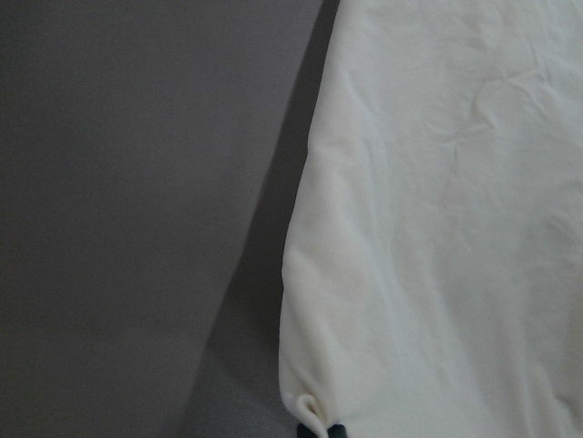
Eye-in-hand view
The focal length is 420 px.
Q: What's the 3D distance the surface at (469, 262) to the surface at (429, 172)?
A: About 2 in, straight-line.
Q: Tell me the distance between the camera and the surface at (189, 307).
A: Roughly 8 in from the viewpoint.
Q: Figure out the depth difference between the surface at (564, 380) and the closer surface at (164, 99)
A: Roughly 2 in farther from the camera.
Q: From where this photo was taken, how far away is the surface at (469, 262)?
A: The camera is 9 in from the surface at (469, 262).
